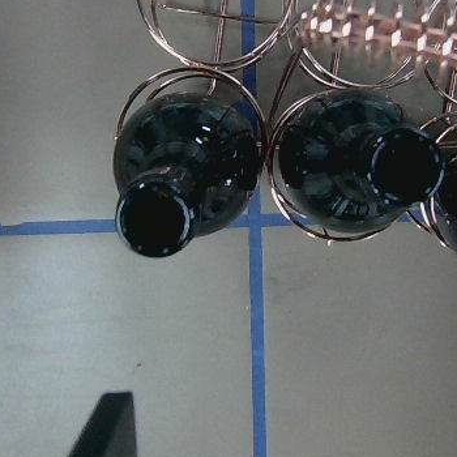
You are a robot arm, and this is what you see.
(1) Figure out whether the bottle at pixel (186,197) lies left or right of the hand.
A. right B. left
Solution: B. left
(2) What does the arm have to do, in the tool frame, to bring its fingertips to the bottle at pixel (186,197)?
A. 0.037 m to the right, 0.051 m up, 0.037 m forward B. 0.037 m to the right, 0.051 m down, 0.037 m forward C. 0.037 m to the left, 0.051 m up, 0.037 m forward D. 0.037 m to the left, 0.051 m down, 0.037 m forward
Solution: C. 0.037 m to the left, 0.051 m up, 0.037 m forward
